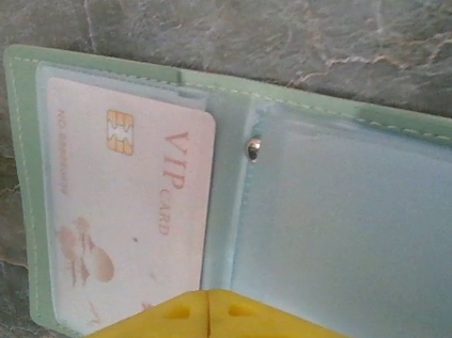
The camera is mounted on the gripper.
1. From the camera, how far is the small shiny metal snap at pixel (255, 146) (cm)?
approx. 10.2 cm
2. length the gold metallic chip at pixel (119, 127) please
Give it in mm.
approx. 12 mm
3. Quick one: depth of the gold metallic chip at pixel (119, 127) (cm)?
approx. 12.0 cm
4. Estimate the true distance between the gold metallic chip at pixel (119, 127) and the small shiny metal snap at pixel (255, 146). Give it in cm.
approx. 4.2 cm
